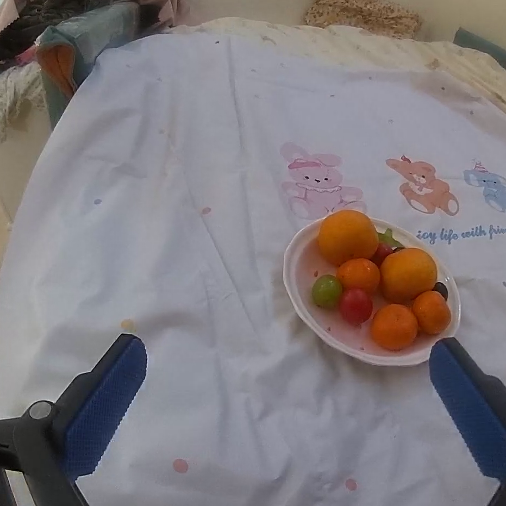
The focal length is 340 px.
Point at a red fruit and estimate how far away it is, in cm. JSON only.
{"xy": [356, 306], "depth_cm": 30.7}
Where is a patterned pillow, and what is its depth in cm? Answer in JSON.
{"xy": [361, 7], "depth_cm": 133.3}
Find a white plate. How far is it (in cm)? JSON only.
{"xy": [300, 274], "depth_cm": 34.0}
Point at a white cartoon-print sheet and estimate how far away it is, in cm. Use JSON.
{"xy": [186, 199], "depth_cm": 38.2}
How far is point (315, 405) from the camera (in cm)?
25.0
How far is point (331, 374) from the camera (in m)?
0.275
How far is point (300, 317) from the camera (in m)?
0.286
